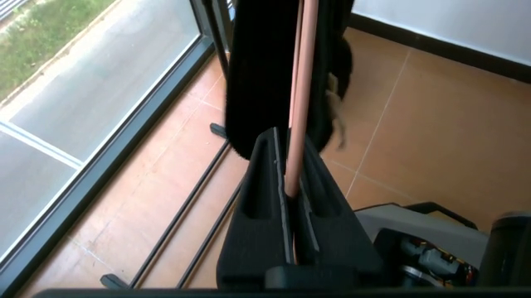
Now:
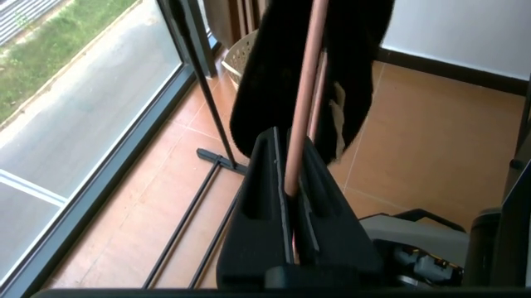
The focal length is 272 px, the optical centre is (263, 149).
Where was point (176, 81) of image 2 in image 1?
[193, 53]
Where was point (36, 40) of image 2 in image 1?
[56, 2]
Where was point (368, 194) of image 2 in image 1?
[380, 183]
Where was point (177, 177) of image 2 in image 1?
[189, 150]
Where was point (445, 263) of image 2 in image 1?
[451, 258]
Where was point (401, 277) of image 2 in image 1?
[405, 267]
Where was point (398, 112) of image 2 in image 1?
[420, 101]
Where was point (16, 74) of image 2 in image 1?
[36, 35]
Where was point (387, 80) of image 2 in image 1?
[411, 67]
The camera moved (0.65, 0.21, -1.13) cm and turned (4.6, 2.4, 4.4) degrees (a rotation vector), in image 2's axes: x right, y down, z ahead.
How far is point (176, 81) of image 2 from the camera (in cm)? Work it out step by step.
Match in image 1: (193, 53)
Lens distortion: small
Corrected for the turn = (193, 53) rotated by (-4.6, -2.4, -4.4) degrees = (176, 82)
Shift in y = 82 - 81 = 1 px, too small to triangulate
Estimated depth: about 148.9 cm
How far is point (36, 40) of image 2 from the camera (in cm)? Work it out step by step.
Match in image 1: (56, 2)
Lens distortion: small
Corrected for the turn = (56, 2) rotated by (-4.6, -2.4, -4.4) degrees = (36, 41)
Shift in y = 41 - 40 = 1 px, too small to triangulate
Estimated depth: about 83.6 cm
